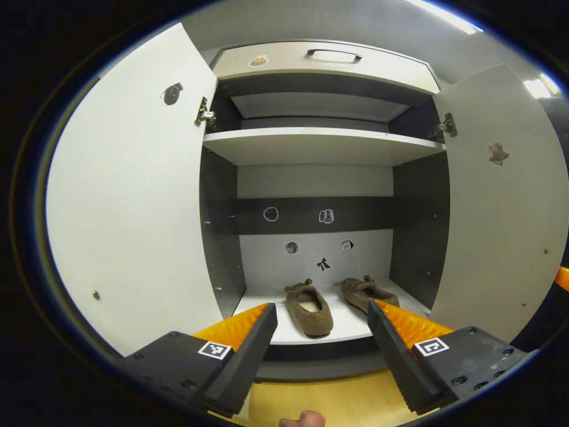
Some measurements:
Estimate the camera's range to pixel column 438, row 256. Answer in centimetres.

Approx. 30.2 centimetres

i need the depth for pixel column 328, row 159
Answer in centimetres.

Approx. 47.7 centimetres

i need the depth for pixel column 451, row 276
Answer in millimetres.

Approx. 244 millimetres

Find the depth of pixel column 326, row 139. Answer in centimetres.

Approx. 31.8 centimetres

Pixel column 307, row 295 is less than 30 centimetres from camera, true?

No

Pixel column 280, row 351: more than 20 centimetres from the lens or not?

Yes

